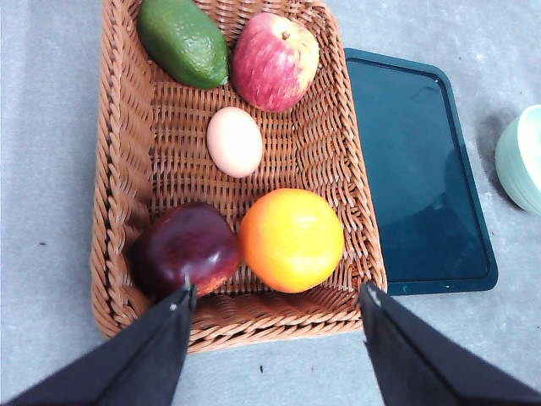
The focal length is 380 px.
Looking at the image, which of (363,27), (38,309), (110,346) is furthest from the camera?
(363,27)

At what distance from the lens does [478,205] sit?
435 mm

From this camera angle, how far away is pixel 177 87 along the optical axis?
1.094 ft

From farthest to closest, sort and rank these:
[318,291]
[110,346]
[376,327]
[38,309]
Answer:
[318,291] → [38,309] → [376,327] → [110,346]

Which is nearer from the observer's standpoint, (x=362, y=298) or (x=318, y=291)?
(x=362, y=298)

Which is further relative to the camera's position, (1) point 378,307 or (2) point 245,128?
(2) point 245,128

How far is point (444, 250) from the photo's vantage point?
39.8 centimetres

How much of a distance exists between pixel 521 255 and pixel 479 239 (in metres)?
0.065

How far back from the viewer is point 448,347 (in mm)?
87

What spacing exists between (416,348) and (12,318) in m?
0.265

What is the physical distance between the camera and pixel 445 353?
8.4cm

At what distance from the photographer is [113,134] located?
247mm

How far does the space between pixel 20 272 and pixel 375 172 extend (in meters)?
0.316

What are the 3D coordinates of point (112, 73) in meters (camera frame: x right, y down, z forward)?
(-0.114, -0.087, 0.261)

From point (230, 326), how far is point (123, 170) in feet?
0.396

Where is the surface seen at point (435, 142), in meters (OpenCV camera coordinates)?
(0.178, -0.069, 0.445)

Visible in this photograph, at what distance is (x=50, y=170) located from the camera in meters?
0.287

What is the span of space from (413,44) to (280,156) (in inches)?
10.63

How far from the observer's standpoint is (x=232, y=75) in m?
0.332

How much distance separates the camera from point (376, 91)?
1.424 ft

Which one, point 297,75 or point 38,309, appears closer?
point 38,309

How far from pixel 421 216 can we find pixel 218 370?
0.820 ft

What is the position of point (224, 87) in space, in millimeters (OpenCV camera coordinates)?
(-52, -105, 352)
